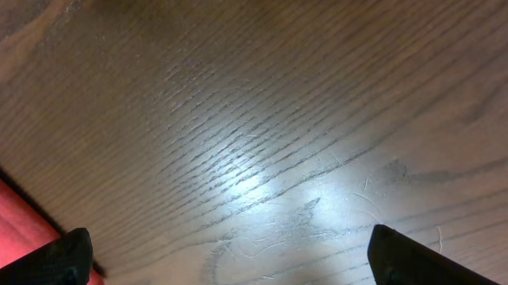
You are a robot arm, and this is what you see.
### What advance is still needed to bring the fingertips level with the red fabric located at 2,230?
99 mm

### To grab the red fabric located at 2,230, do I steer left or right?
left

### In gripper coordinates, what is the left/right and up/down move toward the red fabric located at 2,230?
left by 178 mm; down by 80 mm

